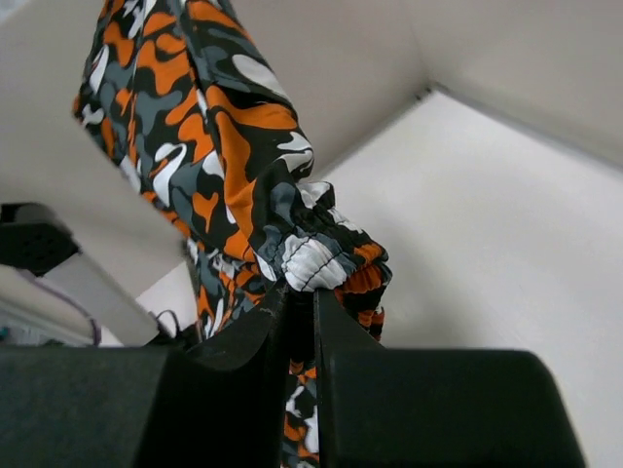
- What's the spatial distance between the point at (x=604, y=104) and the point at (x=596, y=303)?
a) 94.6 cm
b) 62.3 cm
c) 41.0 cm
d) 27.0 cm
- d)
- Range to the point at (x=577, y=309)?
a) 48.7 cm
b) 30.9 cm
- a)
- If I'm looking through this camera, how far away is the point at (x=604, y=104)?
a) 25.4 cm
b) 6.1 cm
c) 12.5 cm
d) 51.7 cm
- d)
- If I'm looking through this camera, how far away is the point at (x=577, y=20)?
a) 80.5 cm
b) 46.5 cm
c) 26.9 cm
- b)
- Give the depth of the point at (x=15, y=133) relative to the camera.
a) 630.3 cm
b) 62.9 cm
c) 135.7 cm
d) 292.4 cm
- b)
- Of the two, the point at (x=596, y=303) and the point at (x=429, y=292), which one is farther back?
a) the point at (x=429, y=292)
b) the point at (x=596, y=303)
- a)
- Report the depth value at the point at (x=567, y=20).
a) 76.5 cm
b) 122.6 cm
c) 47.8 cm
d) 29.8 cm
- c)
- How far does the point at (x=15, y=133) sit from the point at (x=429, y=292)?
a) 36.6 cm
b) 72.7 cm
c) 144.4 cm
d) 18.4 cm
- b)
